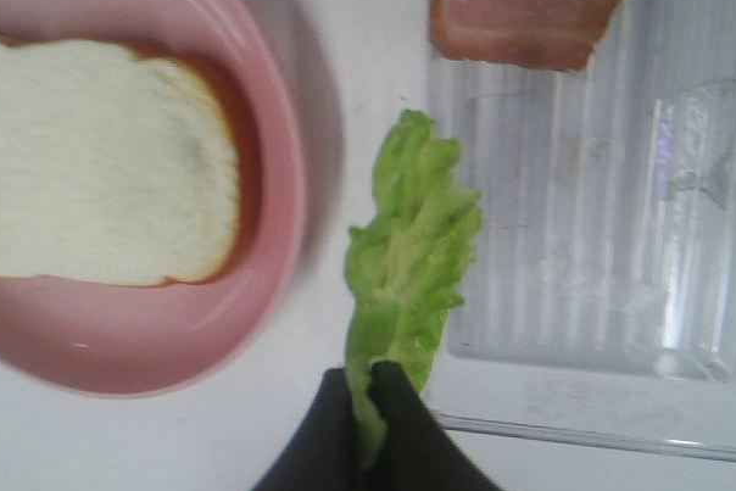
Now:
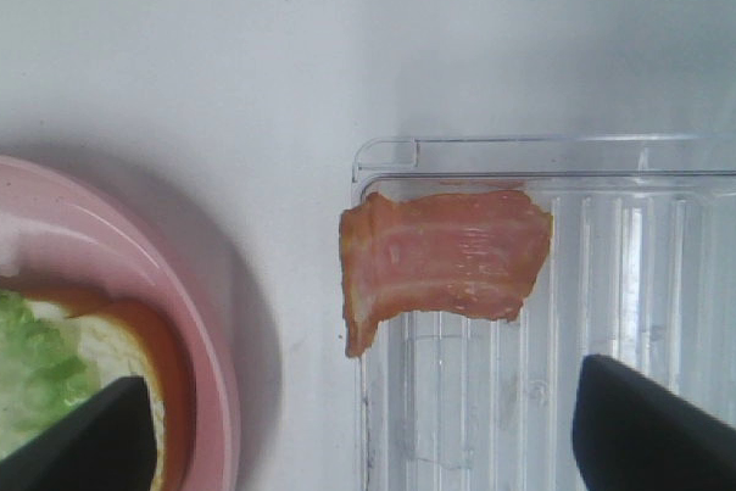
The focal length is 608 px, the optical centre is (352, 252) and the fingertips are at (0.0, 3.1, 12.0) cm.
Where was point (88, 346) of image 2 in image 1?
[158, 90]
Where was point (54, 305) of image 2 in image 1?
[122, 47]
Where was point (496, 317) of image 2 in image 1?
[565, 66]
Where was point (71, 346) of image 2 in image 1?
[141, 88]
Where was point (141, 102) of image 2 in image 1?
out of view
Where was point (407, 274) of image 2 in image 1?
[475, 20]
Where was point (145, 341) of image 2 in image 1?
[214, 87]
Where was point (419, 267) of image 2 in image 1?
[487, 14]
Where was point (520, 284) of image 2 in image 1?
[592, 29]
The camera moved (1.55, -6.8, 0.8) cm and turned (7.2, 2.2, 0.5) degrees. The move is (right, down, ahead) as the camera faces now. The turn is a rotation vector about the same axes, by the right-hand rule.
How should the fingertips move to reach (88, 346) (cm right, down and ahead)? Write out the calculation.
Same point in image 1: (158, 90)
Lens distortion: small
With the camera's turn undone = (158, 90) rotated by (-7.2, -2.2, -0.5) degrees = (136, 170)
Parallax in y = 170 − 346 = -176 px
Pixels from centre = 170 − 252 = -82 px
Depth = (focal length × move down − pixels from centre × move ahead) / parallax = (608 × (-6.8) − (-82) × 0.8) / (-176) = (-4134.4 − (-65.6)) / (-176) = -4068.8 / (-176) = 23.1 cm
Right of the camera = (x − centre x) × depth / focal length = (88 − 352) × 23.1 / 608 = -10.0 cm
Down from the camera = (y − centre y) × depth / focal length = (346 − 252) × 23.1 / 608 = 3.6 cm
Offset = (right, down, depth) − fingertips = (-10.0, 3.6, 23.1) − (0.0, 3.1, 12.0) = (-10.0, 0.5, 11.1) cm
If I closed now, would that point be between the fingertips? no
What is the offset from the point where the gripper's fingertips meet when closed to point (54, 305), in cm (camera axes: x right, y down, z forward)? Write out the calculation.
Same point in image 1: (122, 47)
Lens distortion: small
With the camera's turn undone = (122, 47) rotated by (-7.2, -2.2, -0.5) degrees = (102, 129)
Parallax in y = 129 − 305 = -176 px
Pixels from centre = 129 − 252 = -123 px
Depth = (focal length × move down − pixels from centre × move ahead) / parallax = (608 × (-6.8) − (-123) × 0.8) / (-176) = (-4134.4 − (-98.4)) / (-176) = -4036 / (-176) = 22.9 cm
Right of the camera = (x − centre x) × depth / focal length = (54 − 352) × 22.9 / 608 = -11.2 cm
Down from the camera = (y − centre y) × depth / focal length = (305 − 252) × 22.9 / 608 = 2.0 cm
Offset = (right, down, depth) − fingertips = (-11.2, 2.0, 22.9) − (0.0, 3.1, 12.0) = (-11.2, -1.1, 10.9) cm
If I closed now, would that point be between the fingertips? no
